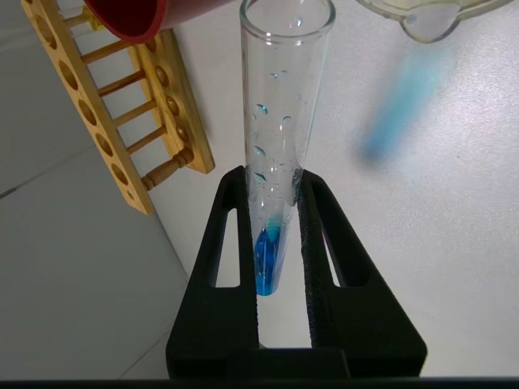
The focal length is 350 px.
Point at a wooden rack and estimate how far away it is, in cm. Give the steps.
Pixel: (159, 74)
Edges: (78, 110), (181, 56)
Span in pixels = sqrt((181 - 78)^2 + (110 - 56)^2) = 116 px
Actual span: about 9.4 cm
Depth = focal length * actual span / span in pixels = 350 * 9.4 / 116 = 28.4 cm
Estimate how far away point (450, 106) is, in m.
0.164
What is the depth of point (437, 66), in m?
0.158
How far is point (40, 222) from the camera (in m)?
0.478
